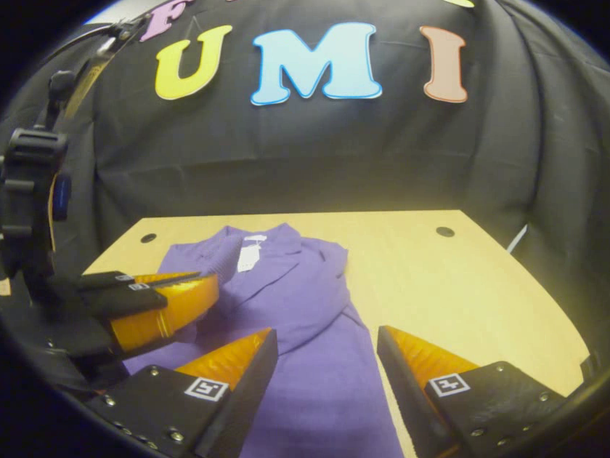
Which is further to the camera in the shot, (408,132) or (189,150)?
(189,150)

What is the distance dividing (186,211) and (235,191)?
0.215 meters

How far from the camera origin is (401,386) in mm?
79

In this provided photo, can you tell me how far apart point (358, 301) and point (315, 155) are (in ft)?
1.425

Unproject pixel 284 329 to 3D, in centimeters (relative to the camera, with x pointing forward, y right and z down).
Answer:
(27.6, -2.9, 14.7)

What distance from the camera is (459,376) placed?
6.0cm

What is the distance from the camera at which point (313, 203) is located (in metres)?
0.670

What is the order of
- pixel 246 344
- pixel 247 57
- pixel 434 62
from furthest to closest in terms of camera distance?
pixel 247 57 → pixel 434 62 → pixel 246 344

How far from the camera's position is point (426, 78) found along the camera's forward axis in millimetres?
438

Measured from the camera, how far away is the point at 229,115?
1.878ft

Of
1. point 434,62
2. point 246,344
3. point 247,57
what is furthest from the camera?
point 247,57

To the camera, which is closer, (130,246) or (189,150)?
(130,246)

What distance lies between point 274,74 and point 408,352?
2.268 ft

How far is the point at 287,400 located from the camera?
7.87 inches

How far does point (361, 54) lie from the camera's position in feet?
1.395

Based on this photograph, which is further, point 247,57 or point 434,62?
point 247,57

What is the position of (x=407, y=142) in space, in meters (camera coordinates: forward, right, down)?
(0.549, 0.272, -0.268)

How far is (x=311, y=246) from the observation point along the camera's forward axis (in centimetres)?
49.1

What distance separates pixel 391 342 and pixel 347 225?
0.488m

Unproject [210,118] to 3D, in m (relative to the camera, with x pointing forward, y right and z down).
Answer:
(0.579, -0.288, -0.367)

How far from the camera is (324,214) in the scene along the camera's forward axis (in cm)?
65.6

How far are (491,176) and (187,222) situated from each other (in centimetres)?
95.4

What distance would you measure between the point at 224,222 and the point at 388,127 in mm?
539
